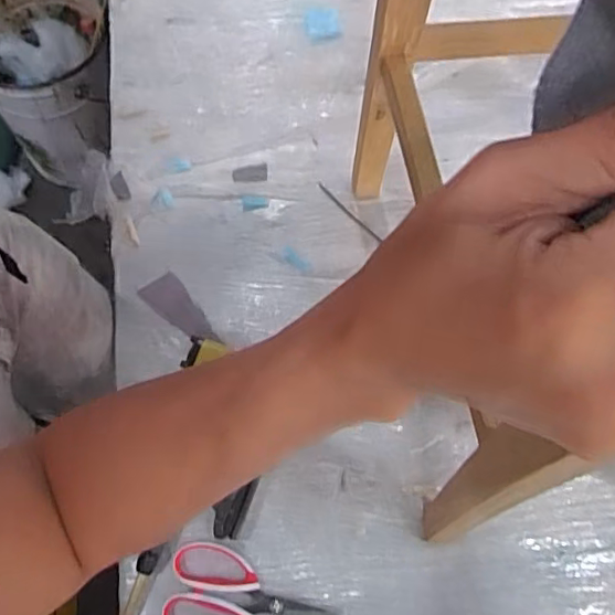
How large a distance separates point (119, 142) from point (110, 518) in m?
0.648

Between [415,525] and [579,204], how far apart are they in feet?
1.872

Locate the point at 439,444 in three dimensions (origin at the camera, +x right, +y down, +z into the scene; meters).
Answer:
(0.148, 0.155, 0.706)

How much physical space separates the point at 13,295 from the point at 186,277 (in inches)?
8.86

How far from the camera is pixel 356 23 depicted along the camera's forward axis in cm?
91.2

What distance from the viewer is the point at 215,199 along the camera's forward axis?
82.0 cm

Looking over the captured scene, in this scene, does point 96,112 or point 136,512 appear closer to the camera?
point 136,512

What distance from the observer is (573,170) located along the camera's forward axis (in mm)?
166

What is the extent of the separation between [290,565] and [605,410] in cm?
56.2

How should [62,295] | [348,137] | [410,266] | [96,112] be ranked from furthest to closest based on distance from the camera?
[96,112] → [348,137] → [62,295] → [410,266]

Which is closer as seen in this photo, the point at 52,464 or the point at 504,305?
the point at 504,305

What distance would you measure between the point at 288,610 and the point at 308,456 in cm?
16.3

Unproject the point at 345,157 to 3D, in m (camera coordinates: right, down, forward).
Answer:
(0.047, -0.188, 0.844)

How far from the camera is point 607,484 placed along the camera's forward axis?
0.701 metres

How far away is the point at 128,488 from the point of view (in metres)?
0.292

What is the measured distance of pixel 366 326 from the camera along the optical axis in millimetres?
205

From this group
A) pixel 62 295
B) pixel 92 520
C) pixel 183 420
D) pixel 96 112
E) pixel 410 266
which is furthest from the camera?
pixel 96 112

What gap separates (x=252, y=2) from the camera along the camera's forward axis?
930mm

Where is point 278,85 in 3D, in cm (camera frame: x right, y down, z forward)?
(-3.8, -28.5, 87.4)

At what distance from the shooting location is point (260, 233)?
31.83 inches

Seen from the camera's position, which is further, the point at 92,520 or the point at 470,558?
the point at 470,558

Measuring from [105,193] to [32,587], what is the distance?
0.613 meters

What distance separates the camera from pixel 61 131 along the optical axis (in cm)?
131.7
